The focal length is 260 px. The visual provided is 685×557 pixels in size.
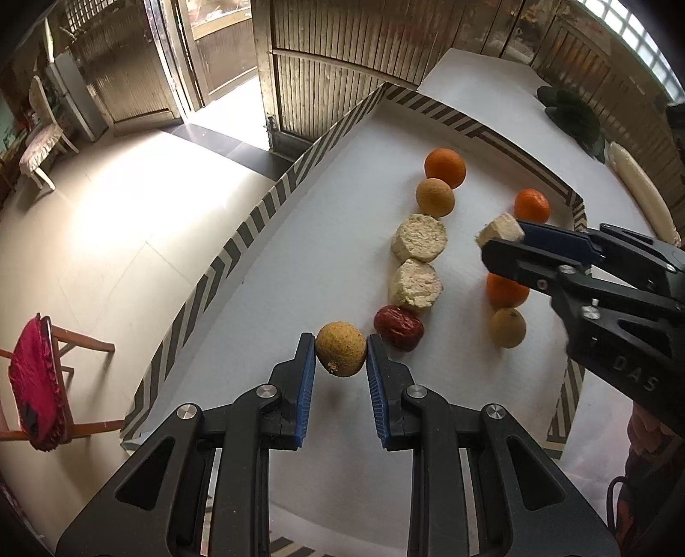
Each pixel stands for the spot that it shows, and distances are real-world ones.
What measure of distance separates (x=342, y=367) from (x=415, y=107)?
225 mm

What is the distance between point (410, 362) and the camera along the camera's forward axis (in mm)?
140

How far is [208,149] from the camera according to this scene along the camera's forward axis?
1.21 meters

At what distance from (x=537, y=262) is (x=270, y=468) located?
169 mm

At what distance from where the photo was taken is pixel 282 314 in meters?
0.14

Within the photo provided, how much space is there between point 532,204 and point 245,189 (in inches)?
46.30

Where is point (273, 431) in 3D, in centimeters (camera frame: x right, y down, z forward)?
(-1.9, 4.4, 6.6)

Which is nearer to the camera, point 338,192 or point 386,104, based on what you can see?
point 338,192

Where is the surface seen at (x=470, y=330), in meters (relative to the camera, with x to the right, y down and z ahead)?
(0.082, 0.032, 0.149)

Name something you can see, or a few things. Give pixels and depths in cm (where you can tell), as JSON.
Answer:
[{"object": "red cushion", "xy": [32, 377]}, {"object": "tan round fruit", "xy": [341, 348], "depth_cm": 10.8}, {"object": "red date", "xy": [399, 328], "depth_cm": 13.1}, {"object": "long white radish", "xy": [640, 189]}, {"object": "striped-rim tray", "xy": [240, 240], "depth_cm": 12.7}]

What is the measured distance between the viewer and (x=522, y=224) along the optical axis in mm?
122

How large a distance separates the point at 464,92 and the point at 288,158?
3.544 feet

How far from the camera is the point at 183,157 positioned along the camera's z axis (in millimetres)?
1180

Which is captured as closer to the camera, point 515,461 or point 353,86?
point 515,461

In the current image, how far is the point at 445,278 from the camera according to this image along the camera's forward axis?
0.16 m

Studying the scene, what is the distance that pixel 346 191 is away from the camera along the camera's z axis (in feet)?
0.58

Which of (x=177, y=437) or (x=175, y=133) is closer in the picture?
(x=177, y=437)

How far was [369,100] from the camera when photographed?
17.9cm
